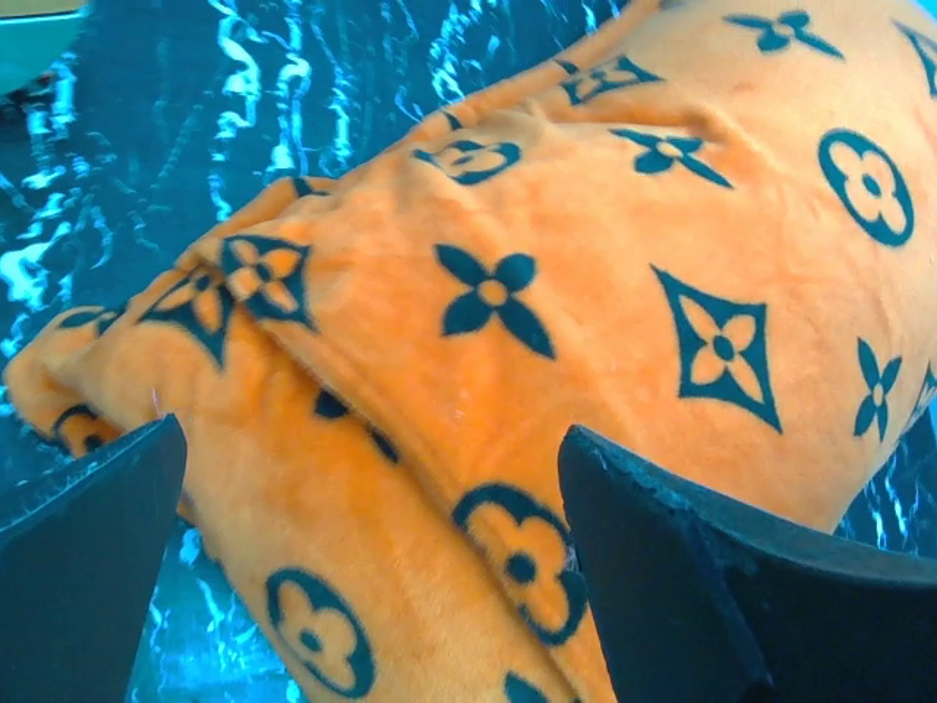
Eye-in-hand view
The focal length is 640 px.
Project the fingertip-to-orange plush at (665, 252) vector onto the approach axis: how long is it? approx. 12.2 cm
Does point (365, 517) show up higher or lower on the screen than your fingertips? lower
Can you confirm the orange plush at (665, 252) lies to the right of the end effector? yes
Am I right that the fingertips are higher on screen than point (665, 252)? no
